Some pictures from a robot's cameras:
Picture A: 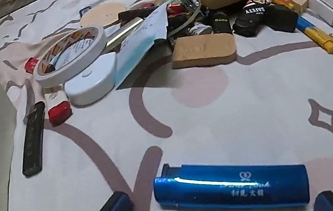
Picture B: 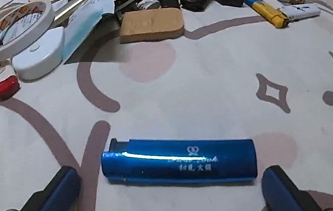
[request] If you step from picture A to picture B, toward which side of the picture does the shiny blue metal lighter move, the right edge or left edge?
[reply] Left edge.
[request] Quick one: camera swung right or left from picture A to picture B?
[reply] Right.
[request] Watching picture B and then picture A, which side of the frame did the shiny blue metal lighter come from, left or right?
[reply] Left.
